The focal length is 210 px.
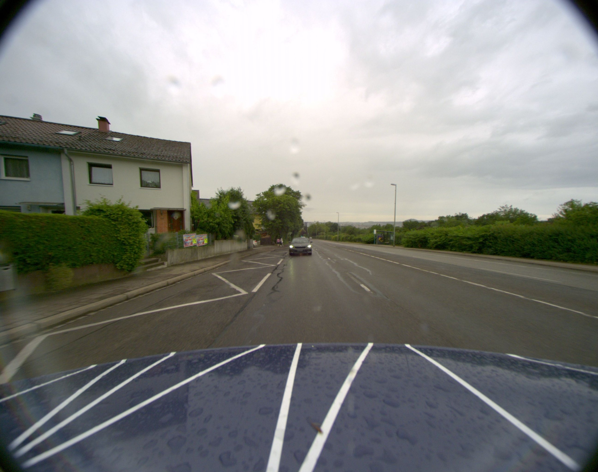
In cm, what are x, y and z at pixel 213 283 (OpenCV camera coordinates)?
(-315, 165, 766)

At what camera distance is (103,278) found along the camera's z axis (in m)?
7.07

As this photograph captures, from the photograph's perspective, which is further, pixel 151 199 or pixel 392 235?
pixel 392 235

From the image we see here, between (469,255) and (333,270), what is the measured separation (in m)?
15.8

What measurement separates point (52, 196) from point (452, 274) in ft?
68.9

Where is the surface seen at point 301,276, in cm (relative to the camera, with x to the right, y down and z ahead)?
(4, 157, 857)

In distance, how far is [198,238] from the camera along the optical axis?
1339 centimetres

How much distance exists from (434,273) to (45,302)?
12440 mm

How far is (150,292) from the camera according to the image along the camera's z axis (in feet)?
20.8

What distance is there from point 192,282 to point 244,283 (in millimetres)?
2125

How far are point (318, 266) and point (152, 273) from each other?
7.75 meters

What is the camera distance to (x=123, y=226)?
7556 millimetres

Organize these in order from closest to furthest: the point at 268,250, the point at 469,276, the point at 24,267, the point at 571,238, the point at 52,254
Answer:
the point at 24,267 → the point at 52,254 → the point at 469,276 → the point at 571,238 → the point at 268,250

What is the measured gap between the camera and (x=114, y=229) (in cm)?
729

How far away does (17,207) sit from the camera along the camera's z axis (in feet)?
37.6

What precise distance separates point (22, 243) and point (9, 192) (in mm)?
11583

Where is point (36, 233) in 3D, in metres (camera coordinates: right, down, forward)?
(-6.40, -0.13, 5.10)

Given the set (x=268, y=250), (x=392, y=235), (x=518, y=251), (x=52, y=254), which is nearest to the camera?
(x=52, y=254)

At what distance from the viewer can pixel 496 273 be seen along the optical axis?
902 centimetres

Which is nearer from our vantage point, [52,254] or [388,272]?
[52,254]

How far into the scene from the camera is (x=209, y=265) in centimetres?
1147

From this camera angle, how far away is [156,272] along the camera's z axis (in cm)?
944

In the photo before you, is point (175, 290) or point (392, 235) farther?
point (392, 235)
